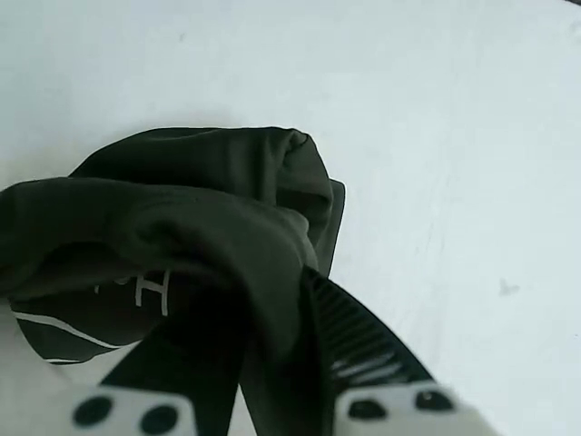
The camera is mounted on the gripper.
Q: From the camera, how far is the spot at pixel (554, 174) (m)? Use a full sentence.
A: The estimated depth of the spot at pixel (554, 174) from the camera is 0.268 m.
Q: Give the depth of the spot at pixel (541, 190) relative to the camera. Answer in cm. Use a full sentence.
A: The spot at pixel (541, 190) sits 26.3 cm from the camera.
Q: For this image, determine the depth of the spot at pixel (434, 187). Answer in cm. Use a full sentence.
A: Measured from the camera, the spot at pixel (434, 187) is 25.0 cm away.
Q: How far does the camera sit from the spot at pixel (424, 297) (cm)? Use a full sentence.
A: Seen from the camera, the spot at pixel (424, 297) lies at a depth of 23.0 cm.
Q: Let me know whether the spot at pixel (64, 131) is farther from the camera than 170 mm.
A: yes
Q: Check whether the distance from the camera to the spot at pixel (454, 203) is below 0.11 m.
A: no
